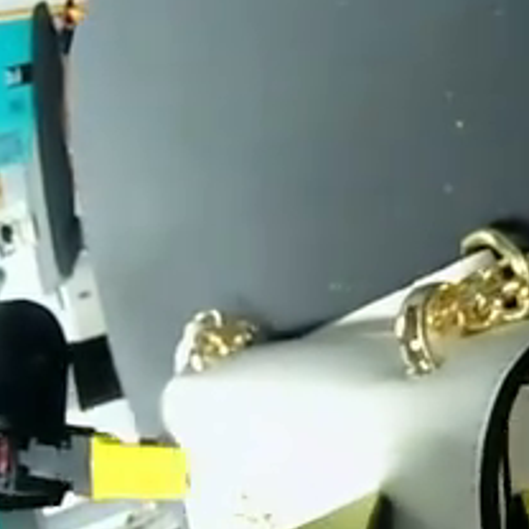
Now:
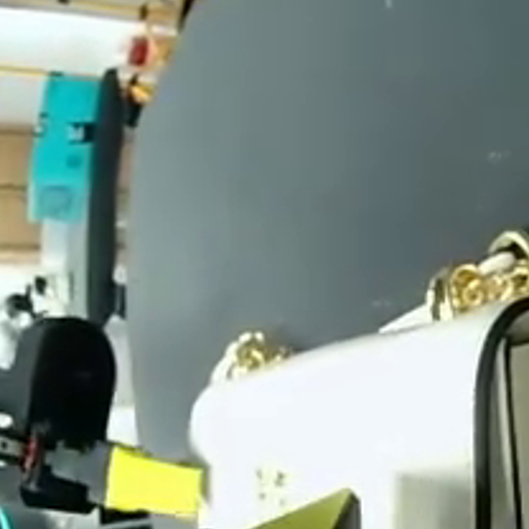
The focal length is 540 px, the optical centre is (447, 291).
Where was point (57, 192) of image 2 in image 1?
[5, 140]
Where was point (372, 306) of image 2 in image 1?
[331, 289]
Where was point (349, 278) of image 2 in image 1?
[301, 252]
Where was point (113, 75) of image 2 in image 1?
[43, 7]
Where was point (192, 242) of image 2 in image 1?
[135, 193]
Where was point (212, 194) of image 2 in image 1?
[146, 142]
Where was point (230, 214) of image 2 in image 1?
[167, 166]
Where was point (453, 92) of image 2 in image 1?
[396, 33]
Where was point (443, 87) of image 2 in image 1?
[382, 26]
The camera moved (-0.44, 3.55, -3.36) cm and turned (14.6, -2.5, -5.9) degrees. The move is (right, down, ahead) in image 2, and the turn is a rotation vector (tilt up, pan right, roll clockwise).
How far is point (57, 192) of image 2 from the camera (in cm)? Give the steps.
Same point in image 1: (5, 140)
Lens distortion: too large to triangulate
Depth by eye ≈ 110.1 cm
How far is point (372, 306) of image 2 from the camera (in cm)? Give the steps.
Same point in image 1: (331, 289)
Lens distortion: small
Corrected for the turn = (331, 289) rotated by (-14.6, 2.5, 5.9) degrees = (346, 418)
Parallax in y = 418 - 306 = 112 px
Pixels from centre = 418 - 291 = 127 px
Depth = (focal length · move down - pixels from centre · move ahead) / parallax = (540 · 3.55 - 127 · (-3.36)) / 112 = (1917 - (-426.72)) / 112 = 2343.72 / 112 = 20.9 cm
